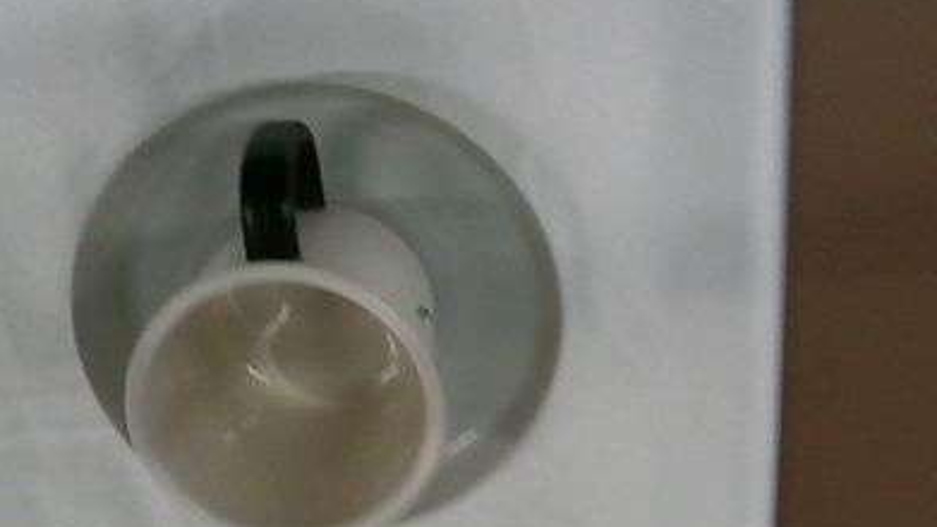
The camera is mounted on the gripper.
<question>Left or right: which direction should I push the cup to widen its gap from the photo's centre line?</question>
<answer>left</answer>
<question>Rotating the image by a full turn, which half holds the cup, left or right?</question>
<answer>left</answer>
